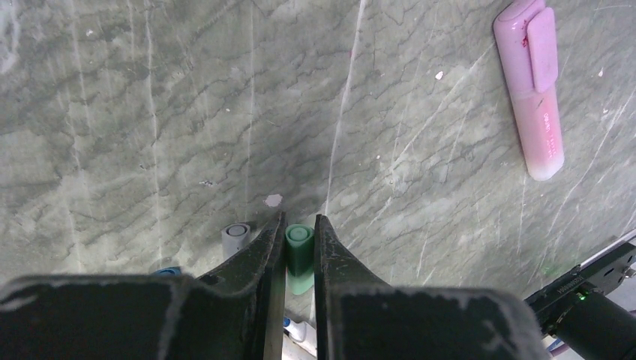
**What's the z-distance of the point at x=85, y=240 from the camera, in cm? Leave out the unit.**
12.0

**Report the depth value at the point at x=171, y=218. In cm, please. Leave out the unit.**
13.0

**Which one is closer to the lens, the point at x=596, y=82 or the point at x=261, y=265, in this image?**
point at x=261, y=265

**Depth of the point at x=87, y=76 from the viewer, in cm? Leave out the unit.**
9.9

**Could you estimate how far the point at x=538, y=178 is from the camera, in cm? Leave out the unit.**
21.1

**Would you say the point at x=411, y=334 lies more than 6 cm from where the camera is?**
No

